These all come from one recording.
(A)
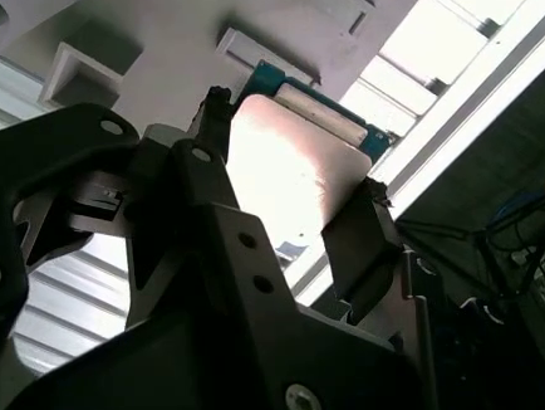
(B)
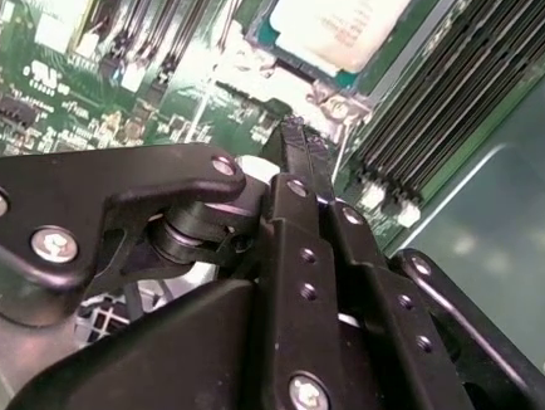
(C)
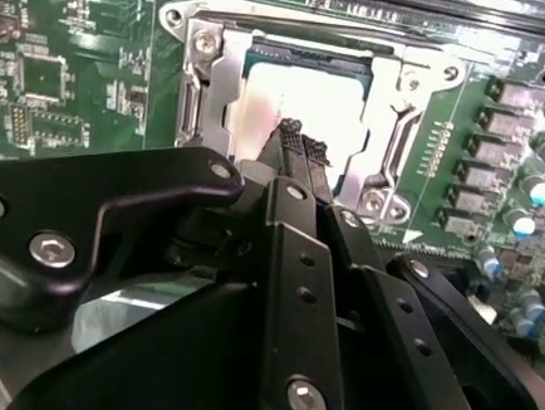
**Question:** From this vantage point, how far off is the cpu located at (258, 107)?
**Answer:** 16.9 centimeters

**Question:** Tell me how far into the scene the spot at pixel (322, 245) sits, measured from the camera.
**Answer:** 10.0 centimeters

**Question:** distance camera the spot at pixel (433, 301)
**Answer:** 10.9 centimeters

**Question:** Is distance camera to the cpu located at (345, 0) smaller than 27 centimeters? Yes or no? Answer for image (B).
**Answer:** yes

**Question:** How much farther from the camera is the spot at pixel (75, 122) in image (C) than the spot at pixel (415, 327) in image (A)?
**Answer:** 8.7 centimeters

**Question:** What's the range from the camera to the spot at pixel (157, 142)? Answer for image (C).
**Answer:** 18.5 centimeters

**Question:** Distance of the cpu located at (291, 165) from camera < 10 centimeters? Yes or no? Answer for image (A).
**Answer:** no

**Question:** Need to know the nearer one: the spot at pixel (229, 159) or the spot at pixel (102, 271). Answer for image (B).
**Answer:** the spot at pixel (102, 271)

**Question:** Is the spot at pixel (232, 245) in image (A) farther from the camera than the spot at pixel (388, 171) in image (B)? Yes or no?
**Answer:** no

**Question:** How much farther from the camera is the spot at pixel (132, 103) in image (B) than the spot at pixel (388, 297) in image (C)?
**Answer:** 12.3 centimeters

